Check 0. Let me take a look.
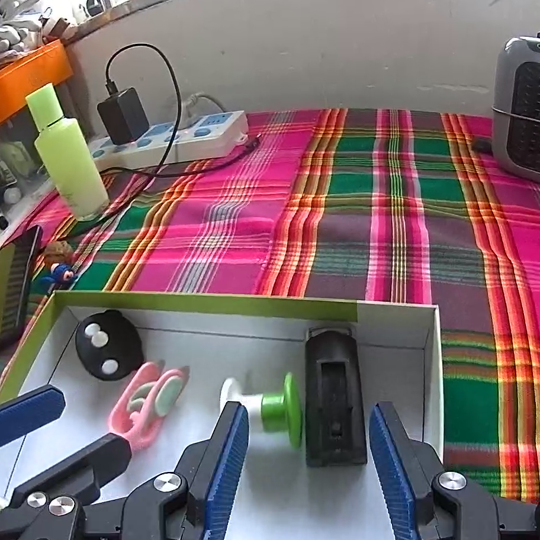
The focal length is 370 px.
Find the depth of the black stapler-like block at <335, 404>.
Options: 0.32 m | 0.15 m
0.15 m
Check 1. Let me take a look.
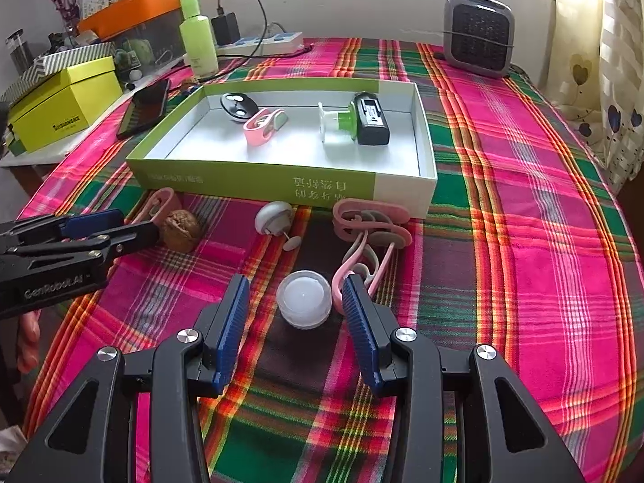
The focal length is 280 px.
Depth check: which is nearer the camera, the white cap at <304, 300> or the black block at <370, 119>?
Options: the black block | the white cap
the white cap
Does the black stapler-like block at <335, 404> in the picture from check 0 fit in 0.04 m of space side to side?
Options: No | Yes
Yes
